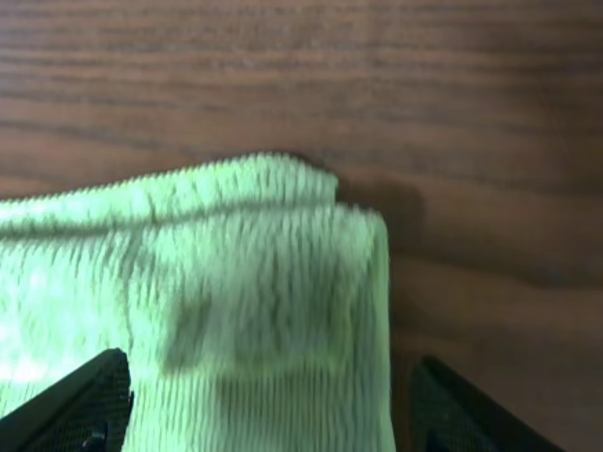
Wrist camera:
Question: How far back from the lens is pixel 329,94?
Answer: 5.5in

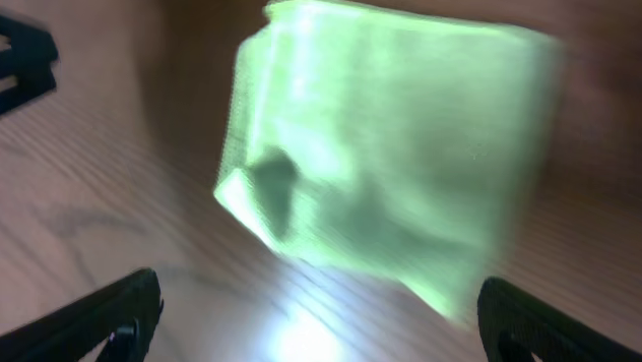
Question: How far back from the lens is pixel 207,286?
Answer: 9.0in

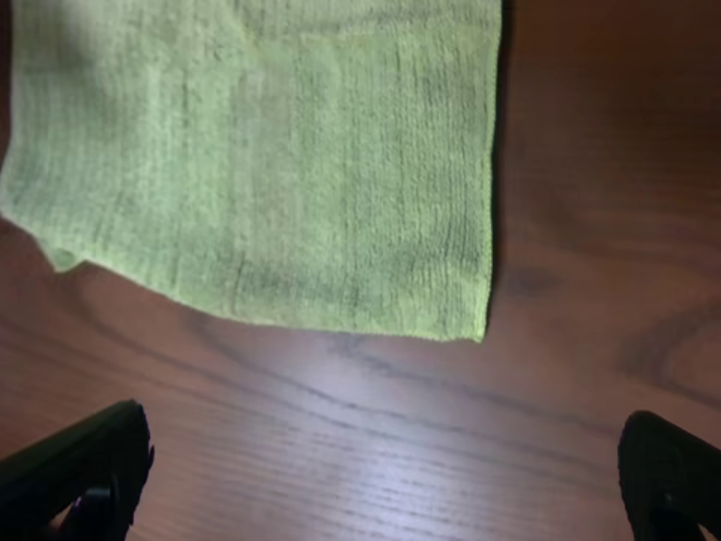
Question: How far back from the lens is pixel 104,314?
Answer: 12.0in

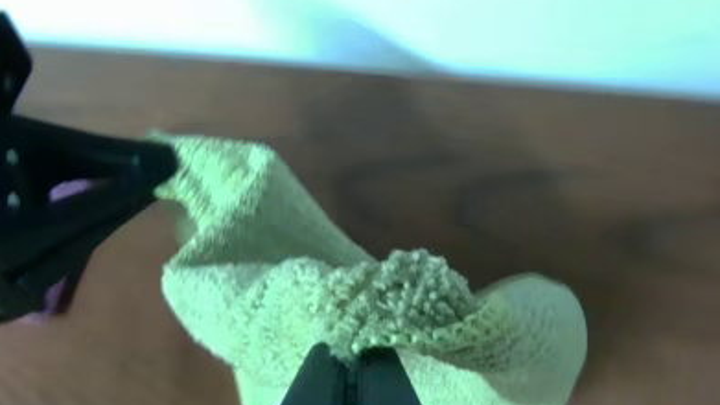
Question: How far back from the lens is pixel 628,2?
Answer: 14.8in

